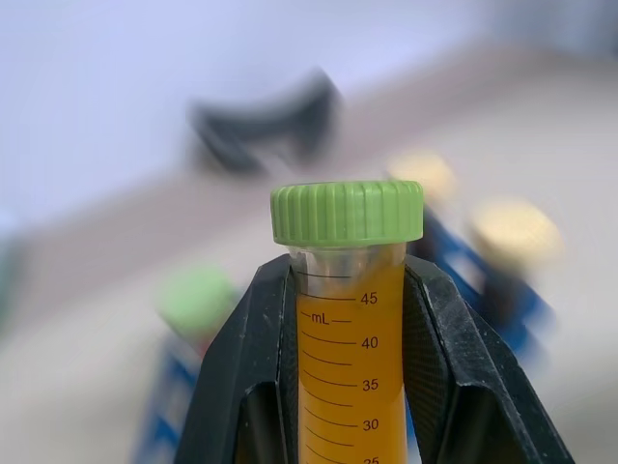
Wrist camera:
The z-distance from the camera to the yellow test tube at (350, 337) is eight centimetres.
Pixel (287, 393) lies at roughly six centimetres from the camera.
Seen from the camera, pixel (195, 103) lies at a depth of fifty-one centimetres.
